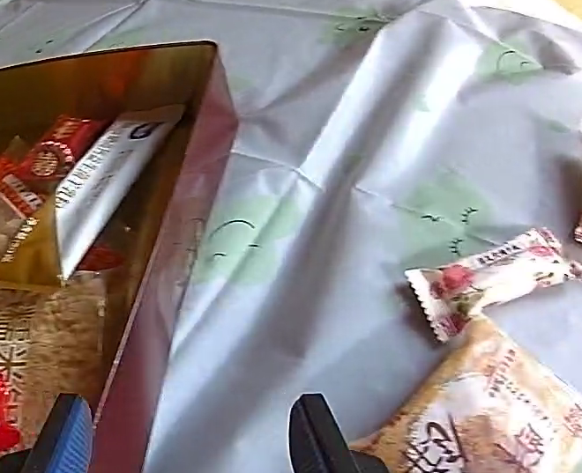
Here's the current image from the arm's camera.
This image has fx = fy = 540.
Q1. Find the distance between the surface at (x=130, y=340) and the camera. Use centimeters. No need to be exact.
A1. 17 cm.

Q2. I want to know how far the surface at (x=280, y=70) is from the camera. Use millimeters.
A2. 342 mm.

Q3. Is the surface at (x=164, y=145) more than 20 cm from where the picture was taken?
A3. Yes.

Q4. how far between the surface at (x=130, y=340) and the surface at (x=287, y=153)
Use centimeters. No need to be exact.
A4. 15 cm.

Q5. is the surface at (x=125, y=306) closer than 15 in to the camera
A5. Yes.

